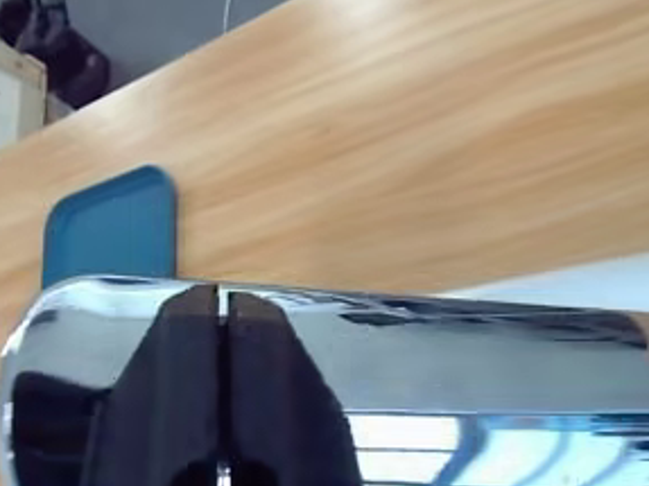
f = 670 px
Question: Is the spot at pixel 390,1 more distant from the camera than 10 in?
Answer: yes

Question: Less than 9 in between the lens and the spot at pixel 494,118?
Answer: no

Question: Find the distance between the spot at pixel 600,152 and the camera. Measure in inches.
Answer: ~16.3 in

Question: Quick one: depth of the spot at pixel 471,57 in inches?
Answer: ~18.6 in

